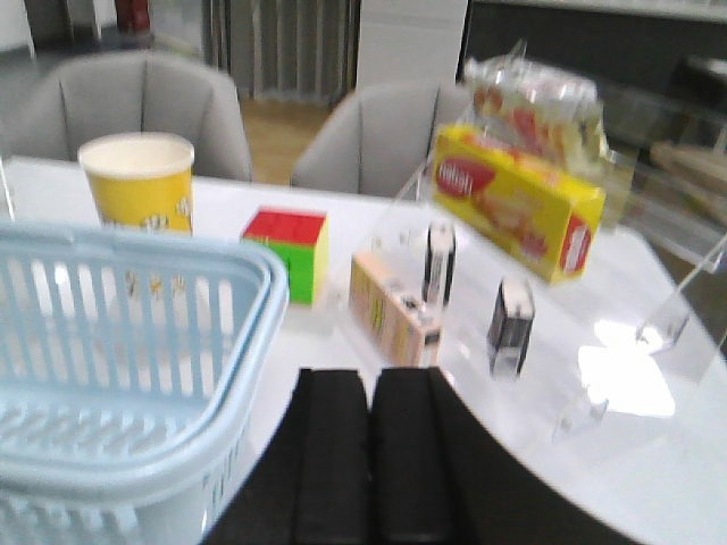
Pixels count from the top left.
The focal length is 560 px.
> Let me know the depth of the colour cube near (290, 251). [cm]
Approx. 63.7 cm.
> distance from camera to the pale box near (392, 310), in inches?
Approx. 22.0 in.
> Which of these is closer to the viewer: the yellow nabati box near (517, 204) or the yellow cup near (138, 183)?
The yellow nabati box.
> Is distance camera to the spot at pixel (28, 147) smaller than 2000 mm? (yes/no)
Yes.
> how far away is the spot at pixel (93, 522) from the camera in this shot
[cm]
Approx. 30.5 cm.
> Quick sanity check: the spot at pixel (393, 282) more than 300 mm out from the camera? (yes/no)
Yes.
